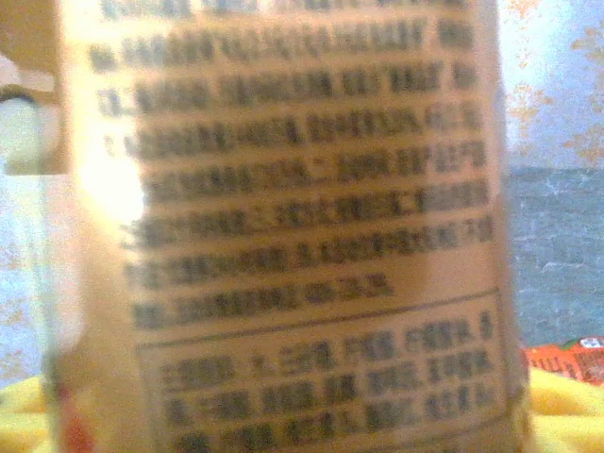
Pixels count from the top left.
Prompt: What is the depth value of point 318,196? [cm] Roughly is fine. Use a full sentence.
Response: In this image, the depth of point 318,196 is roughly 5 centimetres.

Prompt: is the bottle @ 311,236 closer than 9.9 centimetres to the camera
Response: yes

Prompt: what is distance of point 282,393 to the camera
[cm] Roughly is fine. Use a full sentence.
Response: From the lens, point 282,393 is about 5 centimetres away.

Prompt: distance from camera to point 337,249? [cm] Roughly is fine. Use a full sentence.
Response: In camera coordinates, point 337,249 has a depth of 5 centimetres.

Prompt: Where along the depth axis is point 587,93, counting from the camera? [cm] Roughly is fine. Use a full sentence.
Response: The camera sees point 587,93 at a depth of 39 centimetres.

Prompt: If I'm looking through this camera, how far away is point 454,364? [cm] Roughly is fine. Use a full sentence.
Response: The camera is separated from point 454,364 by 5 centimetres.

Prompt: Calculate the distance from the bottle @ 311,236 to point 454,364. [cm] Roughly is fine. Use a full sentence.
Response: A string stretched from the bottle @ 311,236 to point 454,364 would measure 3 centimetres.

Prompt: Estimate how far from the lens point 242,297 is. [cm] Roughly is fine. Use a full sentence.
Response: The distance between the lens and point 242,297 is 5 centimetres.

